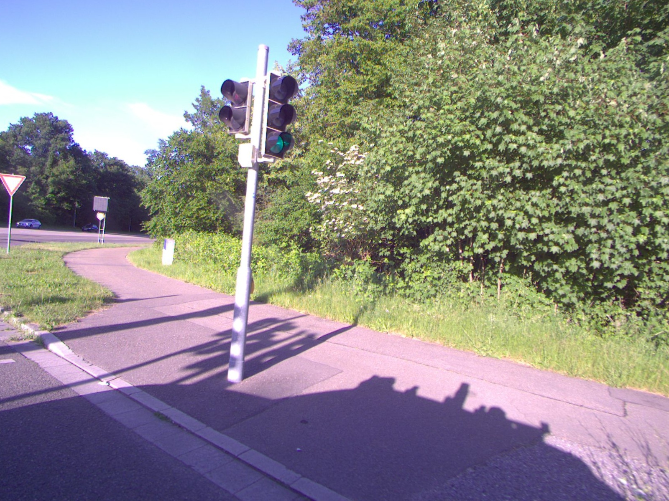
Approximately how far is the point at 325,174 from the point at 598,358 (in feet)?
32.1

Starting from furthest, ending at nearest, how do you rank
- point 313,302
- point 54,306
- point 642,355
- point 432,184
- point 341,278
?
point 341,278 → point 313,302 → point 432,184 → point 54,306 → point 642,355

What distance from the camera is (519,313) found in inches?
337

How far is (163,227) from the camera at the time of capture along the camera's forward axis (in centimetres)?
2364

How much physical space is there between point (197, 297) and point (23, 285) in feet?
11.4

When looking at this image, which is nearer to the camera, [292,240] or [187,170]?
[292,240]

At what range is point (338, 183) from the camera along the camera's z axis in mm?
11590

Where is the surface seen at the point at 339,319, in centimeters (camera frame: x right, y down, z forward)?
(9, 134, 826)

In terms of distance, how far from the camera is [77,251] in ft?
70.2

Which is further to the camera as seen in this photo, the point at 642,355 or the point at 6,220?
the point at 6,220

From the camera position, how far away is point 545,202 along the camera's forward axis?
7392mm

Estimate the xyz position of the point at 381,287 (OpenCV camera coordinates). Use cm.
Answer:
(110, 86, 984)

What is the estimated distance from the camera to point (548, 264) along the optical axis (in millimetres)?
8323

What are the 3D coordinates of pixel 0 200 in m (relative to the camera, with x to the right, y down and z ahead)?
(-56.08, -8.04, 67.96)

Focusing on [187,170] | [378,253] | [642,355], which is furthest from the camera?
[187,170]

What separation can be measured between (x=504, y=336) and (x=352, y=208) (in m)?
5.25

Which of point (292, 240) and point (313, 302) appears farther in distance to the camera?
point (292, 240)

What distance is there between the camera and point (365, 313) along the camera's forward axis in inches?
318

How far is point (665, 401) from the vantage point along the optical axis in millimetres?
5236

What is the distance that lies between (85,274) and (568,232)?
12.3 meters

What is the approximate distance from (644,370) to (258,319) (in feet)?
20.0

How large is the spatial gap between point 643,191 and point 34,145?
321ft

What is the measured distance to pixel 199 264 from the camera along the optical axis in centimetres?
1484
